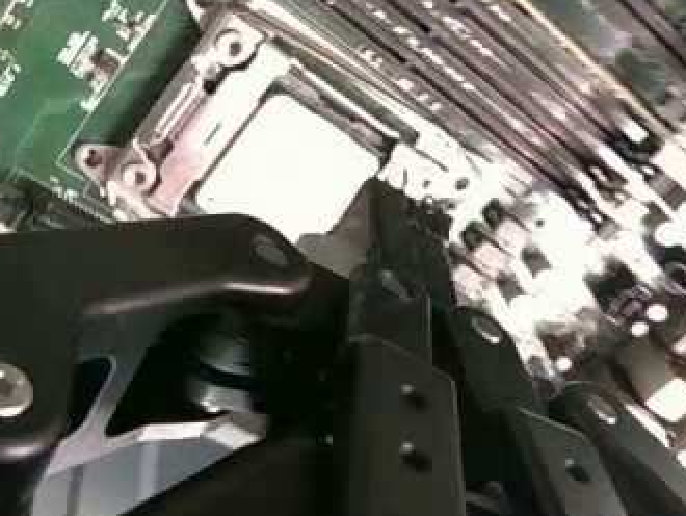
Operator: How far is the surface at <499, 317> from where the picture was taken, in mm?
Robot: 284mm.
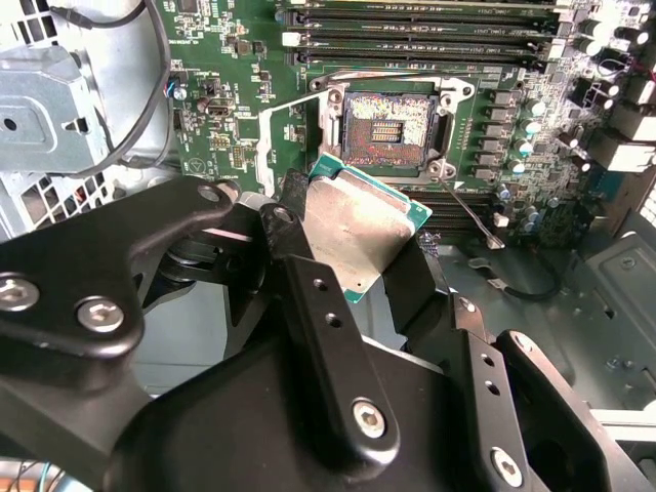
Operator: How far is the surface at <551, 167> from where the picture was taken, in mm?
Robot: 283mm.
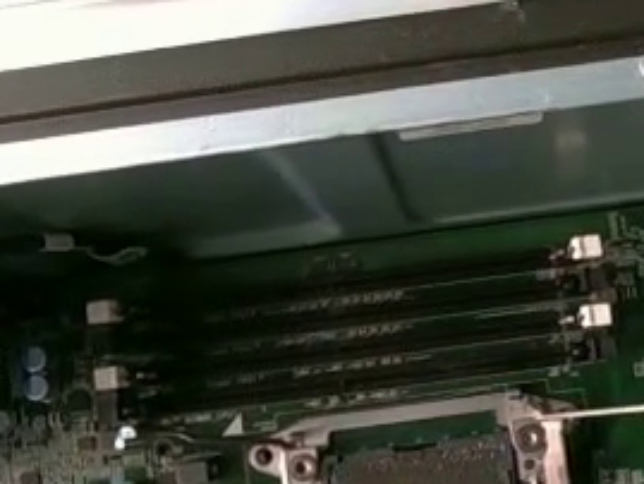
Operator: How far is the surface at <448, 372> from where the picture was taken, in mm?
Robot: 292mm.
